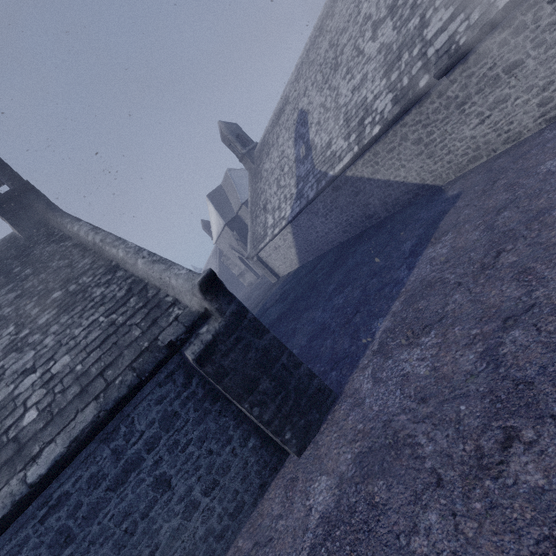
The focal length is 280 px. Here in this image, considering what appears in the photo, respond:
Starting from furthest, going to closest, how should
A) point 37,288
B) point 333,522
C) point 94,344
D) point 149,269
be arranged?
point 37,288
point 149,269
point 94,344
point 333,522

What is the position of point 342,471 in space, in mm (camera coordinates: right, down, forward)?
(890, 2665, 3867)

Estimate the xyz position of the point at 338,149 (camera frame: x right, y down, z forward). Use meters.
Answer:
(2.63, -5.51, 12.20)

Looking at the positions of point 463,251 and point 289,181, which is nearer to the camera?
point 463,251

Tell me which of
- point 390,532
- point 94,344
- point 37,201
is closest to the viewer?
point 390,532

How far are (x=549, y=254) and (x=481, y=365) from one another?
2.02 m

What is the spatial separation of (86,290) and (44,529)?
4.06 meters

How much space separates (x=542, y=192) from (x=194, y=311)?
672 cm

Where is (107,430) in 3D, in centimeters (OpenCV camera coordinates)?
(-252, 225, 417)

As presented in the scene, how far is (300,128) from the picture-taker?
52.5 ft

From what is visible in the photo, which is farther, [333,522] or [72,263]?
[72,263]

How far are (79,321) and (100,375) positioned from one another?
1602 millimetres

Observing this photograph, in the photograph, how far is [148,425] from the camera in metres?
4.34

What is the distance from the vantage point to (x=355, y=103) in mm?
11197

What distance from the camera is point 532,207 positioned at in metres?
5.12

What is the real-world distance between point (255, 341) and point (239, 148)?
2341 cm

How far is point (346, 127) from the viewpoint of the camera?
38.4 ft

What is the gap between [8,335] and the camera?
5812 millimetres

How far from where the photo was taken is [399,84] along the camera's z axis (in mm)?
9038

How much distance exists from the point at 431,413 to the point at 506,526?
131cm

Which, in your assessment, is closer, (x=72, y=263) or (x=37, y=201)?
(x=72, y=263)

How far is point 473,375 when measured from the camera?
348 centimetres

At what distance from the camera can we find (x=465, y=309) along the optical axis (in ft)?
14.6
